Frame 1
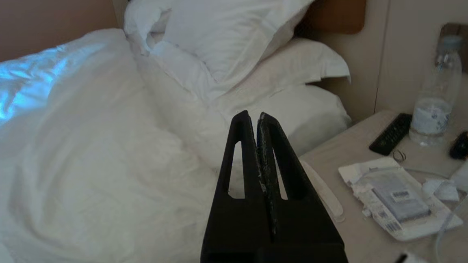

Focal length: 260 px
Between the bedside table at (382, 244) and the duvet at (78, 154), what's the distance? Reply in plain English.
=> Taking depth into account, the bedside table at (382, 244) and the duvet at (78, 154) are 57.3 centimetres apart.
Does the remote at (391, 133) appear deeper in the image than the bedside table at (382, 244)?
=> yes
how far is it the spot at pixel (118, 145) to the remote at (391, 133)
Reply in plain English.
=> A straight line from the spot at pixel (118, 145) to the remote at (391, 133) would be 63.7 centimetres long.
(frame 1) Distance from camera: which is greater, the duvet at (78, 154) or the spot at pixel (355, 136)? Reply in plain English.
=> Between the duvet at (78, 154) and the spot at pixel (355, 136), the one lying at greater depth is the spot at pixel (355, 136).
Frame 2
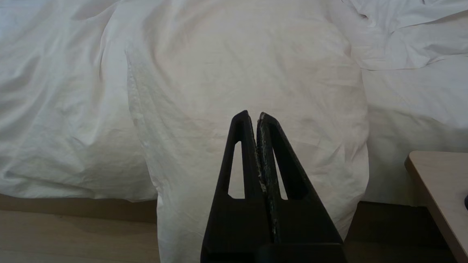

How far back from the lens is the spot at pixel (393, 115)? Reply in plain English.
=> The distance between the lens and the spot at pixel (393, 115) is 43.3 centimetres.
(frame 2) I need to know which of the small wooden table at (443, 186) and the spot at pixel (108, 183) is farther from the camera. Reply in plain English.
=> Between the small wooden table at (443, 186) and the spot at pixel (108, 183), the one lying at greater depth is the spot at pixel (108, 183).
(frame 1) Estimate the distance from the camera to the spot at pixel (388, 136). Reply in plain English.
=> Measured from the camera, the spot at pixel (388, 136) is 64.5 centimetres away.
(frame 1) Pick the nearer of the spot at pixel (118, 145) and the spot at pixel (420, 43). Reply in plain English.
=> In the comparison between the spot at pixel (118, 145) and the spot at pixel (420, 43), the closer to the camera is the spot at pixel (118, 145).
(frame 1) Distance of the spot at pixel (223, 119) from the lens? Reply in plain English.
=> The photo places the spot at pixel (223, 119) at a depth of 68.6 centimetres.
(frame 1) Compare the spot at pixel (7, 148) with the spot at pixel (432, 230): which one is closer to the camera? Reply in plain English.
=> The spot at pixel (7, 148) and the spot at pixel (432, 230) differ in depth, and the closer of them is the spot at pixel (432, 230).
